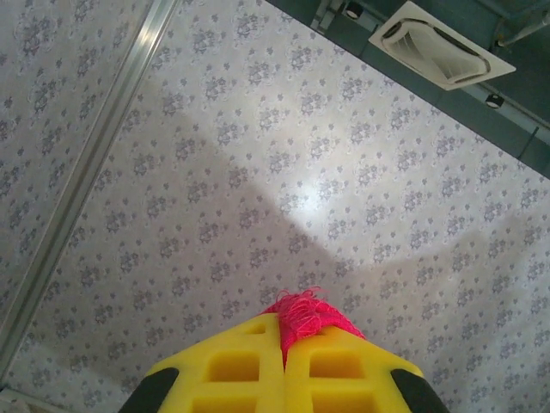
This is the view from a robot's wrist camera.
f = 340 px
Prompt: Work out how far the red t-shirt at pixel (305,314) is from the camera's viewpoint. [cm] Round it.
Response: 8

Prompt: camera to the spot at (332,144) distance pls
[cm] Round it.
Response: 68

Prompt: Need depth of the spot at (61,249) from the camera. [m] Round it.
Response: 0.66

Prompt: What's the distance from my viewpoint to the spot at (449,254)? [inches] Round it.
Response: 29

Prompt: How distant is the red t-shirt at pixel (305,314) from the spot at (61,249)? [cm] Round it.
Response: 72

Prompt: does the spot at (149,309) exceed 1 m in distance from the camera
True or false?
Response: False.

